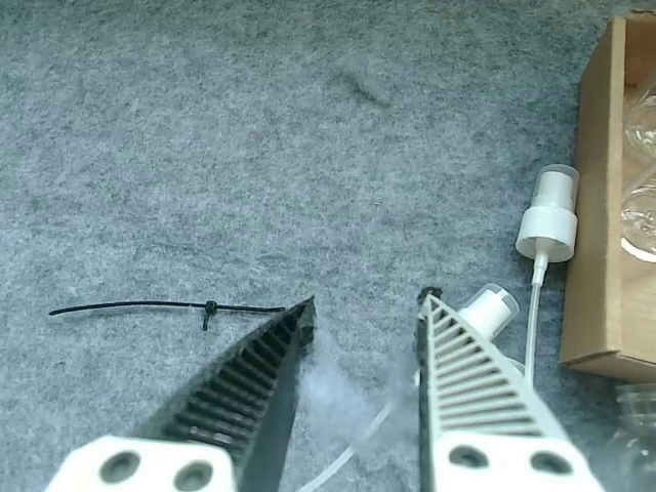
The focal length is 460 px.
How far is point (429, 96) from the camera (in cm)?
24.6
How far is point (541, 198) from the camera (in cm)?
20.4
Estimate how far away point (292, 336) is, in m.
0.121
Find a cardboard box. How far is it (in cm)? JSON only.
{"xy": [609, 327], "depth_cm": 15.7}
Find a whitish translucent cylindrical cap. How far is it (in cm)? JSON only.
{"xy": [493, 308], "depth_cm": 18.9}
